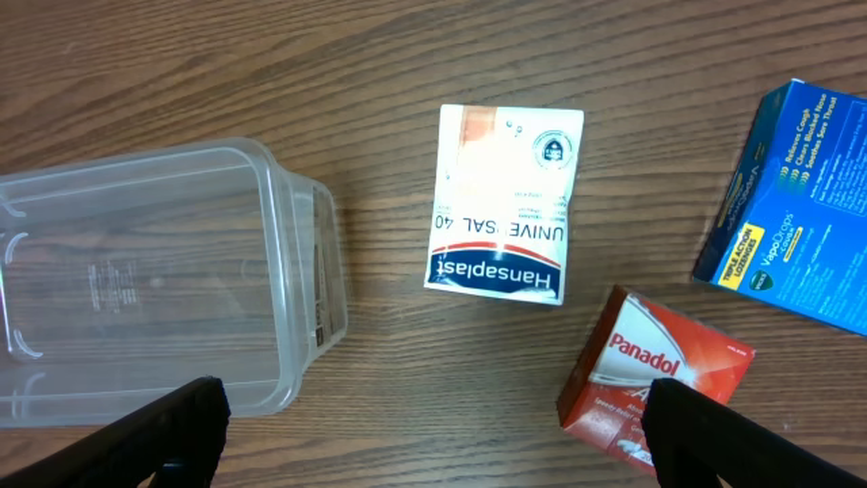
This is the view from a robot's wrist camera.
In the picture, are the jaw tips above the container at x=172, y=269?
no
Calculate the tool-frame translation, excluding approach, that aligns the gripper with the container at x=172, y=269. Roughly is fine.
left by 19 centimetres / down by 8 centimetres
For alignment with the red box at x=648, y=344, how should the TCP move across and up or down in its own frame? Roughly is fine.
right by 12 centimetres / down by 8 centimetres
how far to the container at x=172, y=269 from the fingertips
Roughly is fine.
30 centimetres
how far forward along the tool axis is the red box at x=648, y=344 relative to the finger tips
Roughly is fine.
12 centimetres
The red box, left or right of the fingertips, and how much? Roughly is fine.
right by 12 centimetres
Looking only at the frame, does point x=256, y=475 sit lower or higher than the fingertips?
lower
